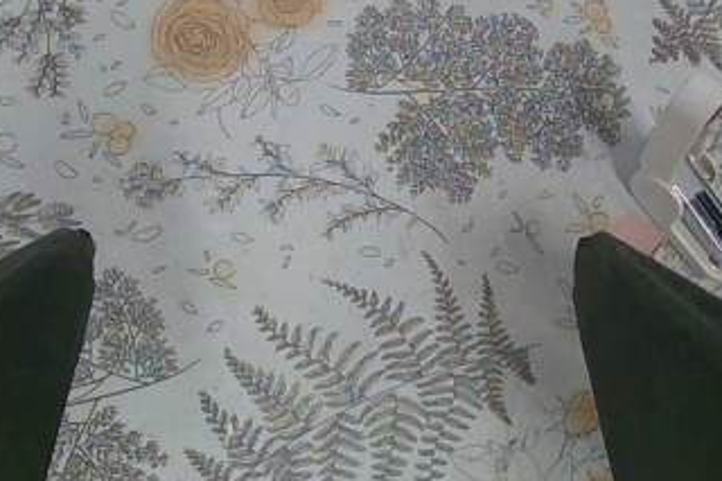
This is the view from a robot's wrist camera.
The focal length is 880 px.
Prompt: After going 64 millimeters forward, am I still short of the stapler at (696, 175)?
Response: Yep.

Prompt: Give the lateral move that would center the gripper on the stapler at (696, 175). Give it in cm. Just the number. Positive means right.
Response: 15.3

